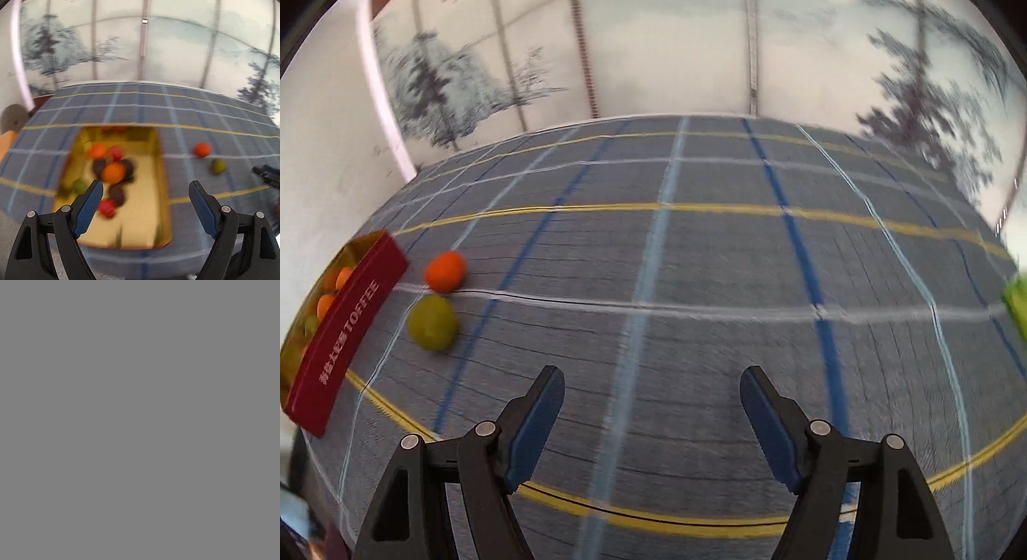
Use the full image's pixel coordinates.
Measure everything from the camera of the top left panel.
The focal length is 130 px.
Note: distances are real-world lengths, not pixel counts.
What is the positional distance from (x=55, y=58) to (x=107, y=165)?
135.9 centimetres

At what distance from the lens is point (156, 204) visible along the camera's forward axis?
216 mm

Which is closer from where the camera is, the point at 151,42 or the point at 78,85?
the point at 78,85

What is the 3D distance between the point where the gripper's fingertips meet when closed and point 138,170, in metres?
0.14

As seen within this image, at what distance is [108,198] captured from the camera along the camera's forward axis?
202mm

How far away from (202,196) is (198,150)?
0.22 meters

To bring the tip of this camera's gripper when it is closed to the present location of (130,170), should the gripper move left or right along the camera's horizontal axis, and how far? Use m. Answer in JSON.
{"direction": "left", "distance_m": 0.022}

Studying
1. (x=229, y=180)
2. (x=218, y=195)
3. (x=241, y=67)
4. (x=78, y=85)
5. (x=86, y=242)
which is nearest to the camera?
(x=86, y=242)

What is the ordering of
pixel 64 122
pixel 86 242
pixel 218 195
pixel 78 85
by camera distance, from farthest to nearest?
pixel 78 85, pixel 64 122, pixel 218 195, pixel 86 242

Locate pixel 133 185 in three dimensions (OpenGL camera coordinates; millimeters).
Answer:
(-13, -87, -241)

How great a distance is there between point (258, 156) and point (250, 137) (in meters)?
0.10

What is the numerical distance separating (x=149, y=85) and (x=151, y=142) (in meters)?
0.39

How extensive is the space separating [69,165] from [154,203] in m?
0.17

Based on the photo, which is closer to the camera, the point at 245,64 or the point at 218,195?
the point at 218,195

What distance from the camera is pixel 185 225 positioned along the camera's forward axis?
0.606 ft

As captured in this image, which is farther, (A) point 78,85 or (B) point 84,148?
(A) point 78,85

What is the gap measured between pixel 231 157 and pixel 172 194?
20.8cm

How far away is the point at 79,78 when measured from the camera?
1110 mm

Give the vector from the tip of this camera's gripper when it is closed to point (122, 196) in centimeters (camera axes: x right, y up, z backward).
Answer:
(-3.4, -5.4, -7.7)

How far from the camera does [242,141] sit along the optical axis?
34.8cm

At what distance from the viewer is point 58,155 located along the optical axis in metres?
0.28

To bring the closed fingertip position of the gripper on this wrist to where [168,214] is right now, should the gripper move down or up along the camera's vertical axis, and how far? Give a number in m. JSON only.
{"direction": "down", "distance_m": 0.063}

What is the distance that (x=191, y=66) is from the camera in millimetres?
825

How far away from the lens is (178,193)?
229mm

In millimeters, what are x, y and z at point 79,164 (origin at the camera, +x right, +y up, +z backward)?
(-133, -51, -263)

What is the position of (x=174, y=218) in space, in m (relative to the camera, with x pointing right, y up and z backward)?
(0.058, -0.136, -0.194)

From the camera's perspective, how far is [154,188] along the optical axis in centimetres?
24.0
